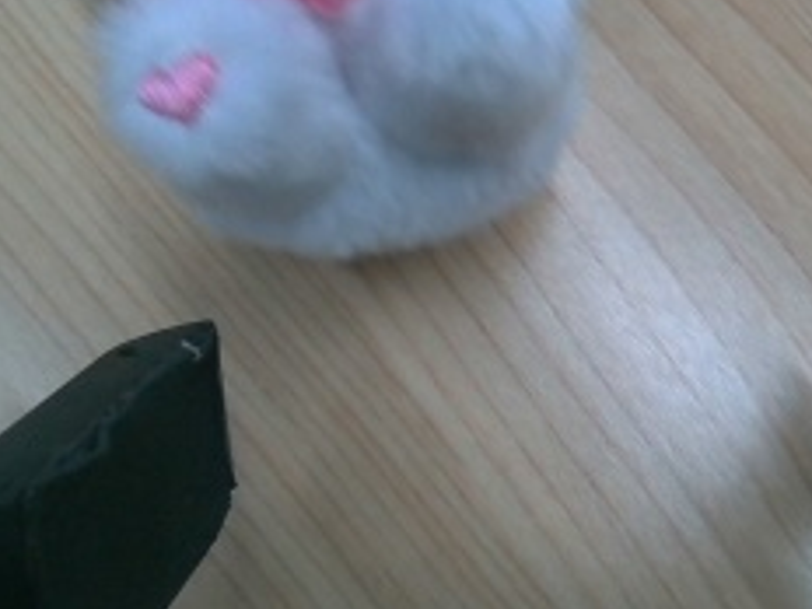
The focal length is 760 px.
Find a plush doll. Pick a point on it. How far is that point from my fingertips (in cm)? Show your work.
Where the fingertips would meet: pixel (562, 351), depth ≈ 11.2 cm
Plush doll: pixel (341, 29), depth ≈ 7.7 cm
Ahead = object depth − fingertip depth = 7.7 − 11.2 = -3.5 cm
Right of the fingertips ≈ -2.5 cm
Down from the fingertips ≈ -3.5 cm
Distance = √(ahead² + right² + down²) = √((-3.5)² + (-2.5)² + (-3.5)²) = 5.5 cm
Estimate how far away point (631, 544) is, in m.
0.111
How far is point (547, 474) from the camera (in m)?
0.113
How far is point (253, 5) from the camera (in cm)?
7.5
